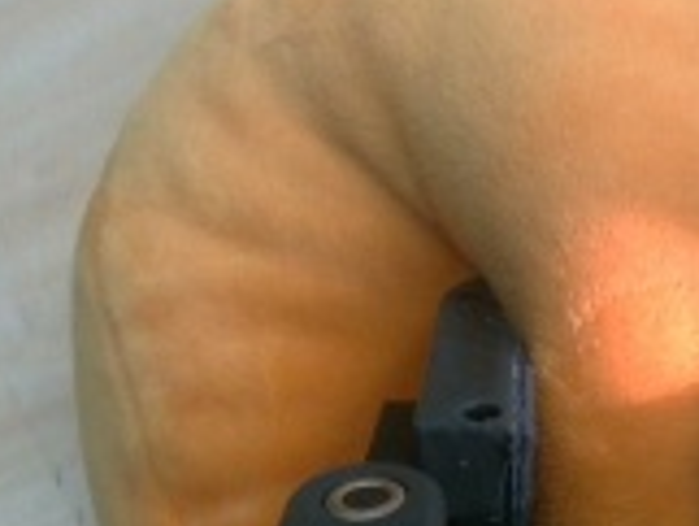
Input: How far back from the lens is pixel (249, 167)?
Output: Maybe 111 millimetres.
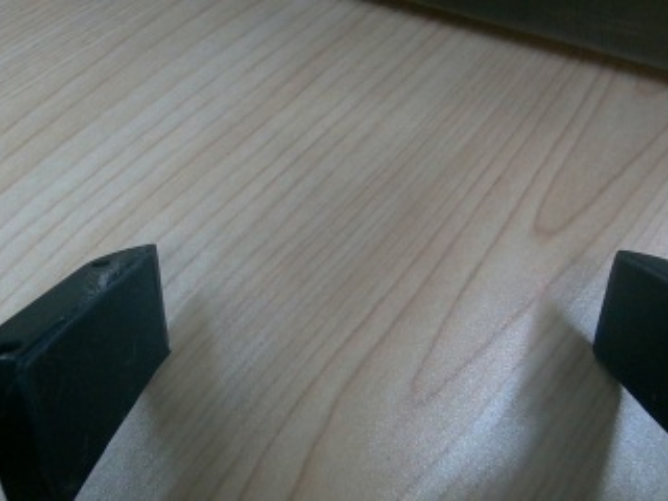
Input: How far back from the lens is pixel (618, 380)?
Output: Maybe 93 millimetres.
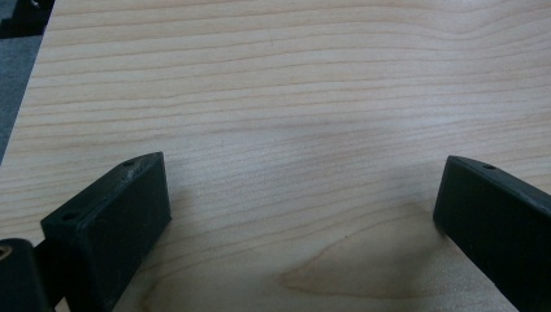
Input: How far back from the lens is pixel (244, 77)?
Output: Maybe 124 millimetres.
